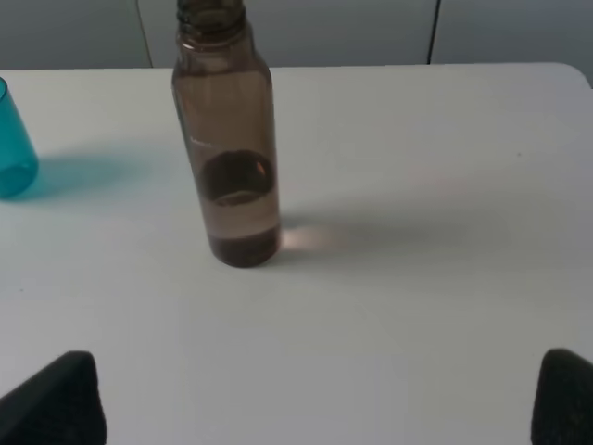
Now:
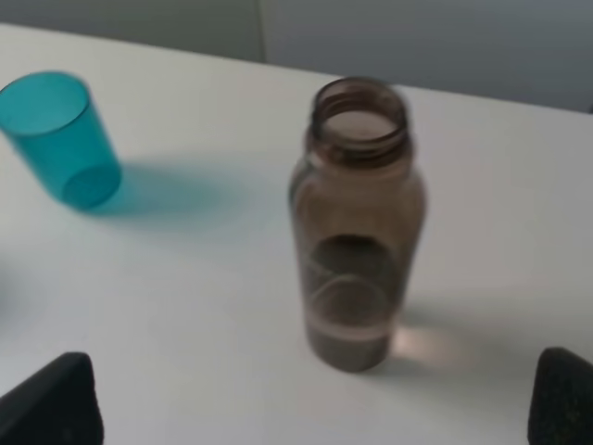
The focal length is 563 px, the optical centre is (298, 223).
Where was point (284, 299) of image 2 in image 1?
[192, 230]
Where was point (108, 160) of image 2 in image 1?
[23, 152]
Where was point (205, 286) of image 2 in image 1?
[123, 232]
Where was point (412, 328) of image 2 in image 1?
[294, 228]
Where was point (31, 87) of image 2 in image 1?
out of view
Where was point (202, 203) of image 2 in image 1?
[110, 178]
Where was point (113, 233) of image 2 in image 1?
[35, 210]
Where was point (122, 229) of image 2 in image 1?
[43, 206]
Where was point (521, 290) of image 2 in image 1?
[374, 192]
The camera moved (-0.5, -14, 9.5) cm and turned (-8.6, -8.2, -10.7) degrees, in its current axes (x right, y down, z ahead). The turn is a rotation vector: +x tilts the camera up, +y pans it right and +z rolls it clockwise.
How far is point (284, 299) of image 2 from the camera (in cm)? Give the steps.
In image 1: (192, 230)
Lens distortion: small
Without the rotation = (192, 230) rotated by (8.6, 8.2, 10.7) degrees = (281, 134)
Shift in y = 134 − 299 = -165 px
Pixels from centre = 134 − 223 = -89 px
Depth = (focal length × move down − pixels from centre × move ahead) / shift = (563 × (-14) − (-89) × 9.5) / (-165) = (-7882 − (-845.5)) / (-165) = -7036.5 / (-165) = 42.6 cm
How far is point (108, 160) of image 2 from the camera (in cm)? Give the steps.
In image 1: (23, 152)
Lens distortion: small
Without the rotation = (23, 152) rotated by (8.6, 8.2, 10.7) degrees = (134, 28)
Shift in y = 28 − 160 = -132 px
Pixels from centre = 28 − 223 = -195 px
Depth = (focal length × move down − pixels from centre × move ahead) / shift = (563 × (-14) − (-195) × 9.5) / (-132) = (-7882 − (-1852.5)) / (-132) = -6029.5 / (-132) = 45.7 cm
